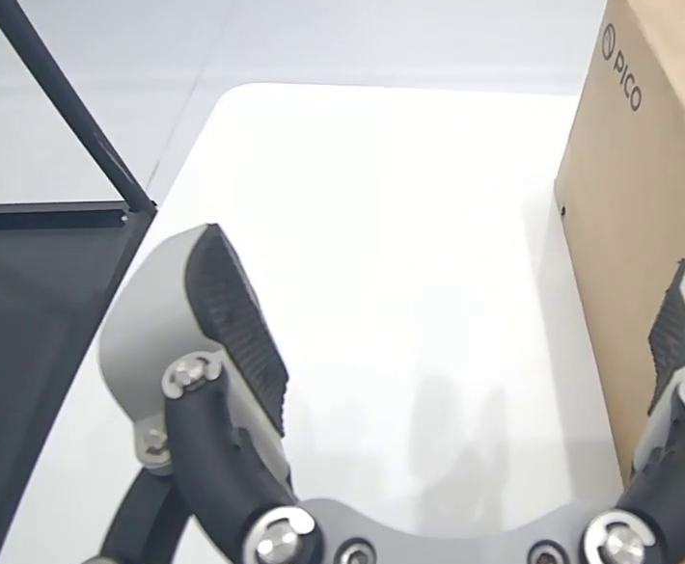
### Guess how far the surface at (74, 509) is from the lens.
27.1 centimetres

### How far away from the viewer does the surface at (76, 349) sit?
57.8 centimetres

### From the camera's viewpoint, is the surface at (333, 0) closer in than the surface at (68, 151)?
Nope

